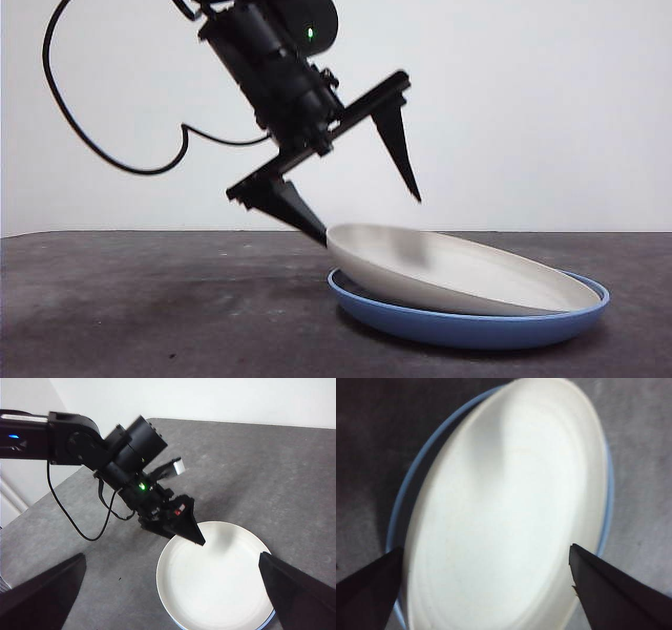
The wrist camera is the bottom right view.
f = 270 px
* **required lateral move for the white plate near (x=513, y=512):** right
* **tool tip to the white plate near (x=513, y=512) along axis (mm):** 73
